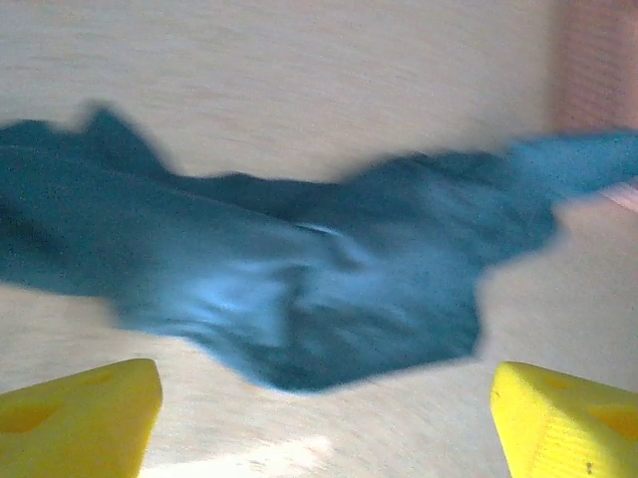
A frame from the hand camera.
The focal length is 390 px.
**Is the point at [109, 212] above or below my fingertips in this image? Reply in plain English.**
The point at [109, 212] appears above the fingertips in the image.

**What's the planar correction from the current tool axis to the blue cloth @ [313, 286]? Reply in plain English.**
Go 0.9 cm left and 9.7 cm down.

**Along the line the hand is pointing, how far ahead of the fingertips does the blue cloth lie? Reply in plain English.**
Close to 18.4 cm.

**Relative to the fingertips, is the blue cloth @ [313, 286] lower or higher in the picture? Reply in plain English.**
The blue cloth @ [313, 286] is higher in the picture.

